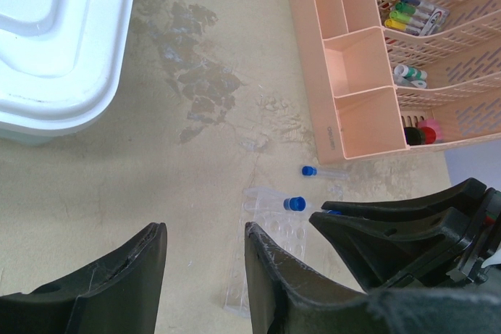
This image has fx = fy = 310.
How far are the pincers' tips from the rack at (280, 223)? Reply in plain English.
The gap from the gripper tips to the rack at (280, 223) is around 0.248 metres.
